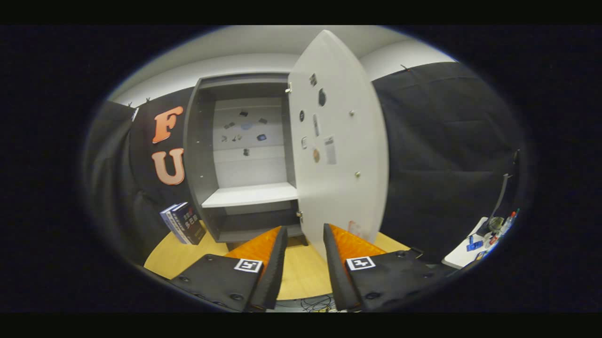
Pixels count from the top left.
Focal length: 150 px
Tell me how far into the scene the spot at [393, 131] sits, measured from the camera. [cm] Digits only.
100.1
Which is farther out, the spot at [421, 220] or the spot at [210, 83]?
spot at [421, 220]
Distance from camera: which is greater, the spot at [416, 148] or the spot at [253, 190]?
spot at [416, 148]
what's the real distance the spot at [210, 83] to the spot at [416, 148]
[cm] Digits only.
127.7
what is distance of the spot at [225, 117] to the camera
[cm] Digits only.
67.8
